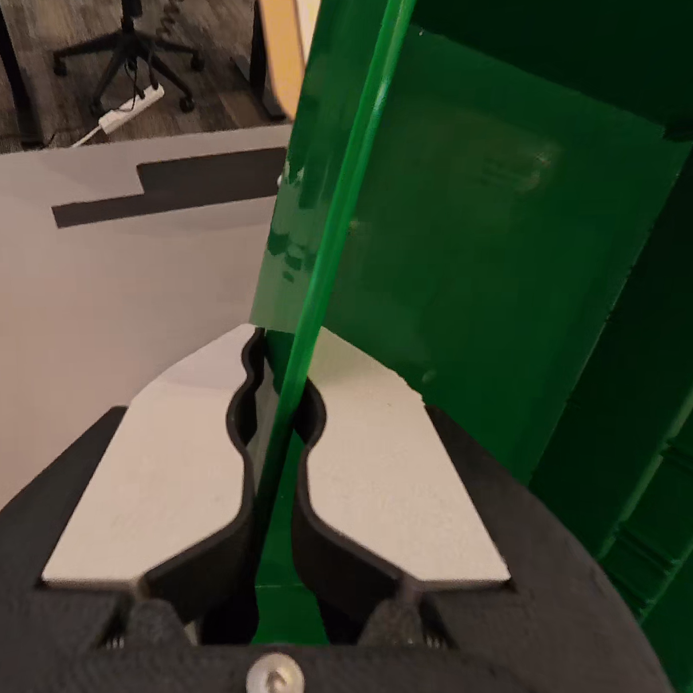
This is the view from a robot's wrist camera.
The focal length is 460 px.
Work out how far the empty green bin at (502, 243) is from the camera's viewpoint. (Unit: centimeters)
About 21.7 centimetres from the camera.

closer one? the spot at pixel (464, 179) / the spot at pixel (319, 309)
The closer one is the spot at pixel (319, 309).

Does the spot at pixel (460, 321) lie beyond 30 centimetres of the camera? Return a boolean.
False

distance the empty green bin at (502, 243) and the spot at pixel (356, 325)
(Unit: centimeters)
Roughly 7.4 centimetres.

Depth estimate for the spot at pixel (638, 549), please. (Unit: centimeters)
The depth is 23.1 centimetres.

How far is the spot at pixel (356, 325) from me, looking through this camera? (Unit: centimeters)
Approximately 20.1 centimetres.

Measured from the camera, is the spot at pixel (329, 89) farther than the spot at pixel (389, 505)? Return a boolean.
True

